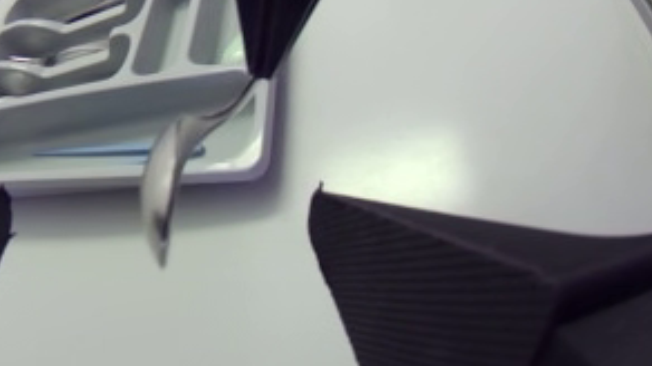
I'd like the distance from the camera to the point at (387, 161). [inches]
12.5 inches
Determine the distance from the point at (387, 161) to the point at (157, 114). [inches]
7.7 inches
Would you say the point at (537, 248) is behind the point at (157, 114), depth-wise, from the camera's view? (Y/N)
N
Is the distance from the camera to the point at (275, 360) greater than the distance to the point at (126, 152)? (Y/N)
N
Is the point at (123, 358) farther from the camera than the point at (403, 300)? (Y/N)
Y
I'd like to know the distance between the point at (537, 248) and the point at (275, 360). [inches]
9.4 inches
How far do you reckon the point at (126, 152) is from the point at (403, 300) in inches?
13.9 inches
